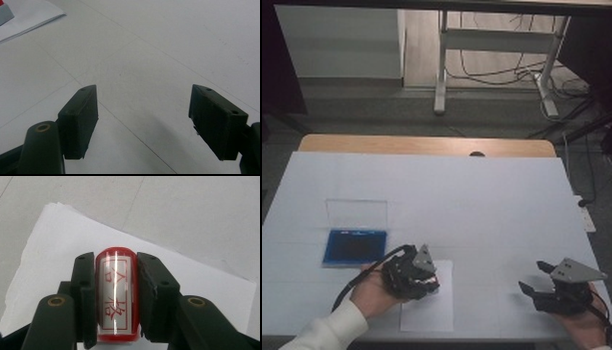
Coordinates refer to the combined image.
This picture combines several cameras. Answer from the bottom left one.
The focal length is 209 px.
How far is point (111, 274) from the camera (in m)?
0.106
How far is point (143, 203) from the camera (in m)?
0.153
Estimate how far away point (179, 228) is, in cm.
15.0
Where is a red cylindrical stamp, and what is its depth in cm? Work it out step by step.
Location: (116, 295)
Opposite edges: (115, 247), (118, 342)
Size in the image = √((118 − 115)² + (342 − 247)²) = 95 px
True size ≈ 4.8 cm
Depth = focal length × true size / size in the image = 209 × 4.8 / 95 = 10.6 cm
